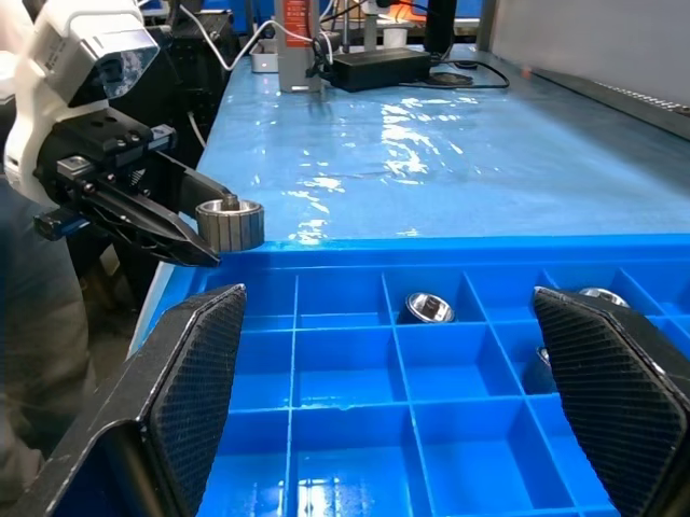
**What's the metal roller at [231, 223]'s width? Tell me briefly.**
Somewhere near 32mm.

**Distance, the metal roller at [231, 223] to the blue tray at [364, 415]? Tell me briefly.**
About 109mm apart.

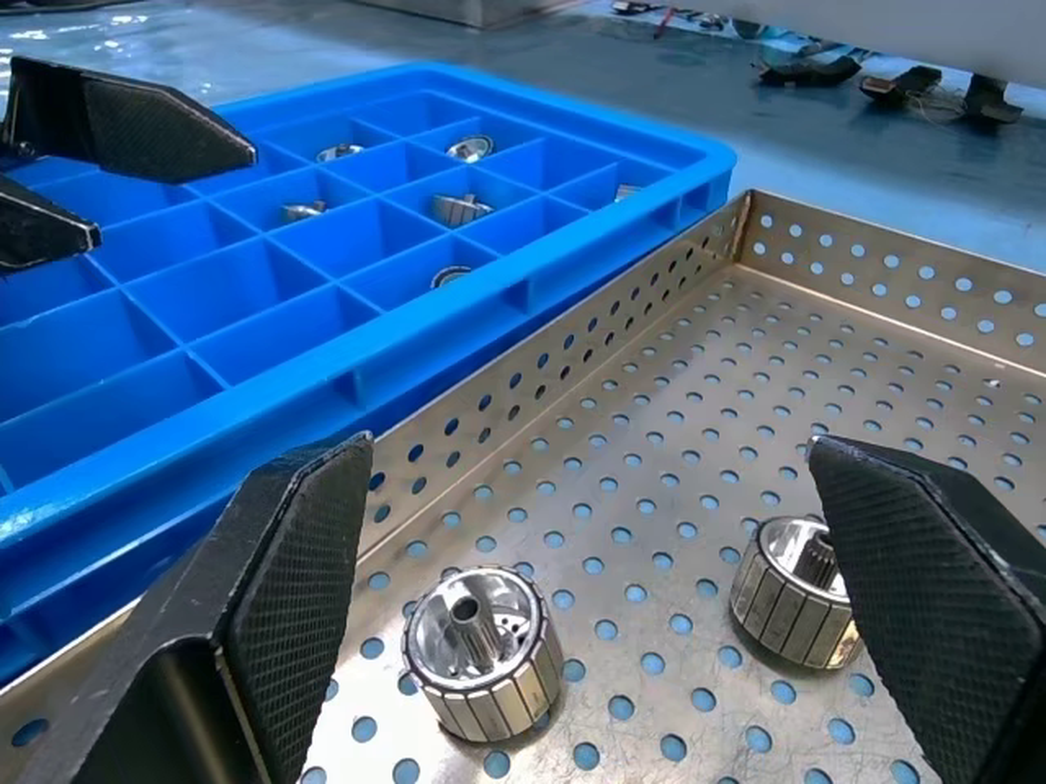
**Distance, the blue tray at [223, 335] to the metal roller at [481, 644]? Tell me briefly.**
About 131mm apart.

